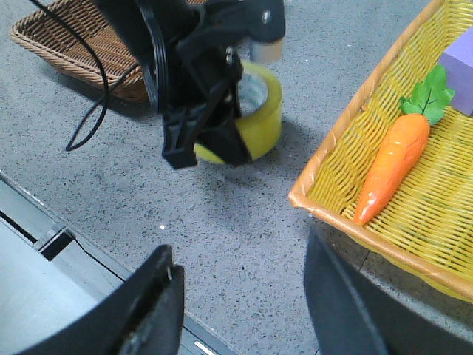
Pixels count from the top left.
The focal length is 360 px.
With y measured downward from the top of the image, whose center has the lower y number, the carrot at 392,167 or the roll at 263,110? The roll.
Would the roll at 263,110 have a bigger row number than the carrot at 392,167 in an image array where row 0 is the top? No.
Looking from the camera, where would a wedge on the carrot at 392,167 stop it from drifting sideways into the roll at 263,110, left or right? Left.
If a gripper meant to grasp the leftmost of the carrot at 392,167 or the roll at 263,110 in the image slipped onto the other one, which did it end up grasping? The carrot.
